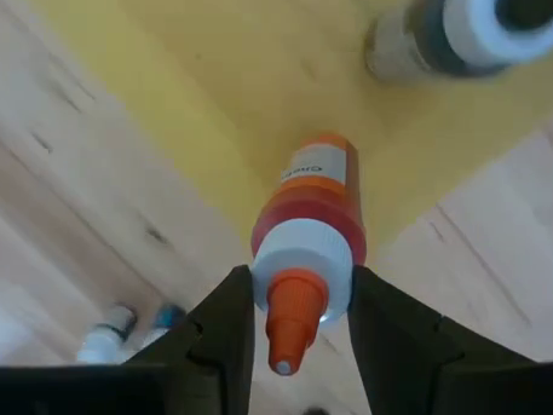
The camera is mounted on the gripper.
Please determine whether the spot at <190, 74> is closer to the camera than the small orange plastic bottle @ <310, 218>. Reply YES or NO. NO
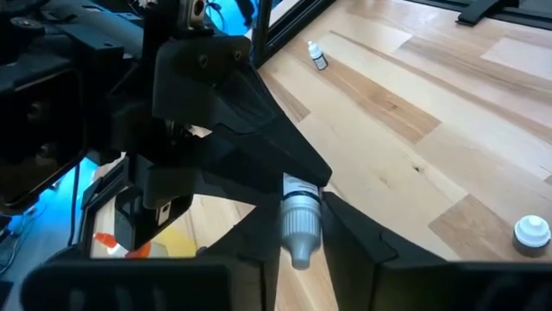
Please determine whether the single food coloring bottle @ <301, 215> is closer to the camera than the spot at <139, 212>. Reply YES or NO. YES
